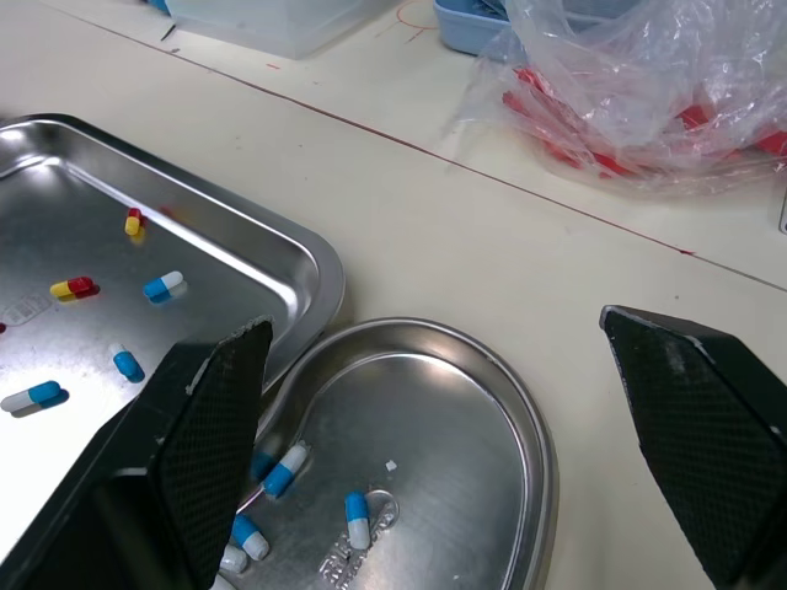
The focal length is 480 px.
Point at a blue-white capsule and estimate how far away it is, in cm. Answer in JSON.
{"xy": [357, 510], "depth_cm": 17.6}
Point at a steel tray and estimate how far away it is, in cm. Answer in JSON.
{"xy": [406, 392], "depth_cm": 20.8}
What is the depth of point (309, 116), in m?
0.371
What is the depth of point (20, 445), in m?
0.202
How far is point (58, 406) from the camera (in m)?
0.214
